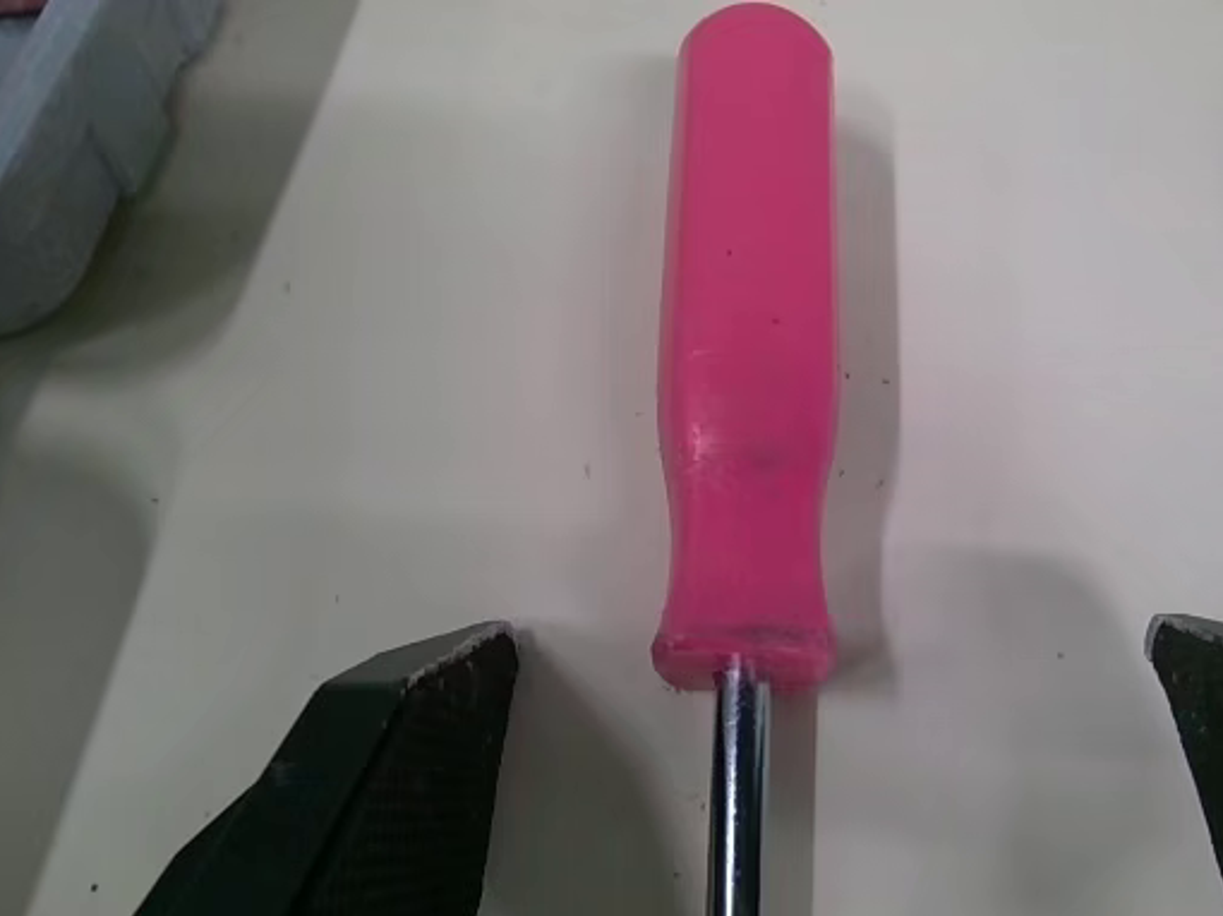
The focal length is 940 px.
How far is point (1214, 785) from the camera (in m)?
0.087
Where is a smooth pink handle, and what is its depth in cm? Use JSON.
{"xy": [746, 317], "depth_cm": 9.7}
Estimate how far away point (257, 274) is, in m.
0.119
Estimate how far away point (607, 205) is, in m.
0.125
